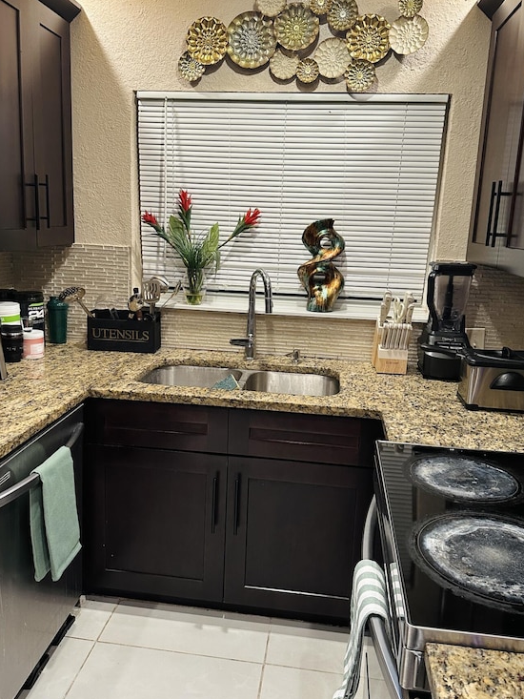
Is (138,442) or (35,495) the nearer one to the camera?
(35,495)

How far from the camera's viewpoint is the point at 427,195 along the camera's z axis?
255cm

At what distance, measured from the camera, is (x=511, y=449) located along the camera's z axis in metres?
1.74

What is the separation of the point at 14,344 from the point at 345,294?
145 cm

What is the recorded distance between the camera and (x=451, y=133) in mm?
2462

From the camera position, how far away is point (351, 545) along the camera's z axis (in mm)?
2141

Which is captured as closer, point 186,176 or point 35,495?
point 35,495

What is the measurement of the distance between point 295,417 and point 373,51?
1549mm

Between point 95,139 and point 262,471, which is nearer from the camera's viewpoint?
point 262,471

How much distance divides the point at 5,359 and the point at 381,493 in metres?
1.60

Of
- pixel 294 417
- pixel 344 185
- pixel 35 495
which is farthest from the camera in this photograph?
pixel 344 185

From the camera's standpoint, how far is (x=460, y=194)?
2508mm

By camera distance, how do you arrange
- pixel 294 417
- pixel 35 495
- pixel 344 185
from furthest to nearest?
pixel 344 185, pixel 294 417, pixel 35 495

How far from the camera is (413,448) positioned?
1.71 meters

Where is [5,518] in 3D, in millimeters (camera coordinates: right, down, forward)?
(-710, 466, 1607)

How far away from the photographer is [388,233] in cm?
261

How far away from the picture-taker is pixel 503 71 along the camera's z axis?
212 centimetres

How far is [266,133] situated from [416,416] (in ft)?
4.69

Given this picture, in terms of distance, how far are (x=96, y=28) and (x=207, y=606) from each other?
250cm

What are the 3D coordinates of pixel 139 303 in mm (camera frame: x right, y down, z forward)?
(-559, -209, 2644)

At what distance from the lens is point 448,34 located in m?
2.38

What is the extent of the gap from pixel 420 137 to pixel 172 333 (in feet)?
4.64

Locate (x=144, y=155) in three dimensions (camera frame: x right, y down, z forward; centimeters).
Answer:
(-54, -89, 267)
